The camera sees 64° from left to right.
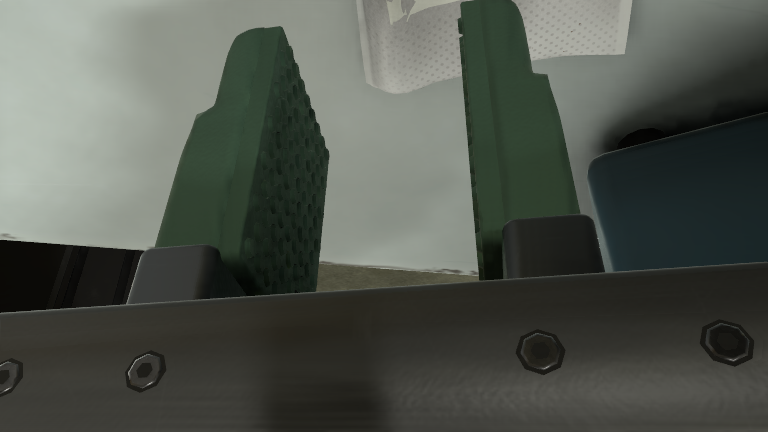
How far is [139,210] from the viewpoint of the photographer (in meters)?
0.229

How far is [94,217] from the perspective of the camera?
231mm

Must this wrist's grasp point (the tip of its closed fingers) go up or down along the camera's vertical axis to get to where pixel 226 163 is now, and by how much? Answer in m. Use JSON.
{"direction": "down", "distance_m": 0.019}

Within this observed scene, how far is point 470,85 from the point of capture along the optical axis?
0.097 metres

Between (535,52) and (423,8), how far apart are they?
3.5 centimetres

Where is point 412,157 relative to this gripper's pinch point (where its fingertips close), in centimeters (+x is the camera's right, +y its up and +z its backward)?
(0.9, -0.7, -8.0)

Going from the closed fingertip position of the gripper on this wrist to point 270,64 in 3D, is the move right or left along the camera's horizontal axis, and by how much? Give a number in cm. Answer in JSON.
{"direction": "left", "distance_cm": 2.1}

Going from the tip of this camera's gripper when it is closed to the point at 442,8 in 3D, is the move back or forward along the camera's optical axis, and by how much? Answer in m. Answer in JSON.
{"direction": "forward", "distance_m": 0.025}

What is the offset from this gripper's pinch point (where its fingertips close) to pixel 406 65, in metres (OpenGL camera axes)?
(0.006, 0.013, -0.035)

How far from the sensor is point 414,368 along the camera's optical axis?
0.209 ft

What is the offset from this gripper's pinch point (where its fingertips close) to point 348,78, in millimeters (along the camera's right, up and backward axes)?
(-11, 14, -51)

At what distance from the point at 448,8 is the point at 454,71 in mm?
20

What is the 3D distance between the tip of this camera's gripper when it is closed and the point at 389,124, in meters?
0.067

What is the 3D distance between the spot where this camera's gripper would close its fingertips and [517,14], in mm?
33

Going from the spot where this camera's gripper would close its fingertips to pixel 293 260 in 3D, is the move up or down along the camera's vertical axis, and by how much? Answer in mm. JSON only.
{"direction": "down", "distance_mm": 35}

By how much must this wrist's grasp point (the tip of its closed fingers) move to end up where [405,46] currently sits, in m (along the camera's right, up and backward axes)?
(0.005, 0.017, -0.031)

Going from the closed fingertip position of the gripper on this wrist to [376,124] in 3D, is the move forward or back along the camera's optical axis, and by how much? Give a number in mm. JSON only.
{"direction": "forward", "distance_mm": 67}

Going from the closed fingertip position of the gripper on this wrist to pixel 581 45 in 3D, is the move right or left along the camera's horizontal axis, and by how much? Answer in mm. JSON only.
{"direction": "right", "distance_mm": 53}

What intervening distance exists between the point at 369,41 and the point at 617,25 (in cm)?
6.6

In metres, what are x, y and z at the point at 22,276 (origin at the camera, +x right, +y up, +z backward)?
(-0.330, -0.055, -0.560)
